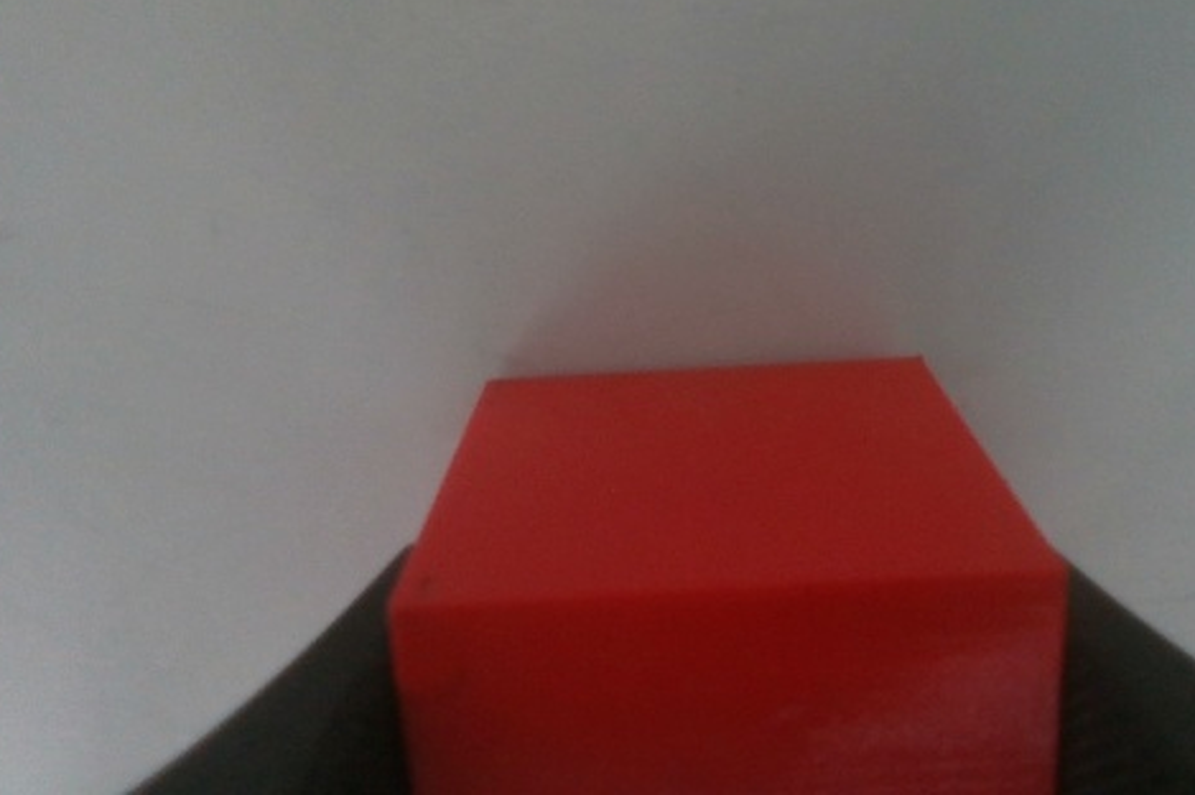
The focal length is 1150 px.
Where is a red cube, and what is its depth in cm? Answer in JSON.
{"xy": [727, 605], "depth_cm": 8.8}
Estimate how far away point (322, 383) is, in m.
0.135
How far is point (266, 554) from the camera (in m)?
0.142
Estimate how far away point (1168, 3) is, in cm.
13.0
